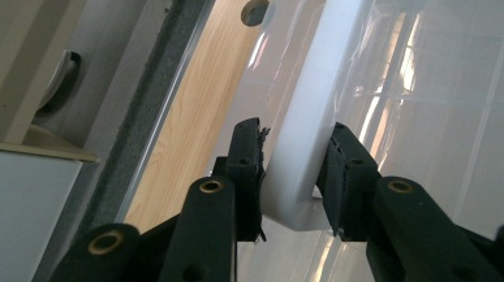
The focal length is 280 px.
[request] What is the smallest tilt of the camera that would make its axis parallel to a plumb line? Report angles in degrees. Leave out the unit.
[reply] 34
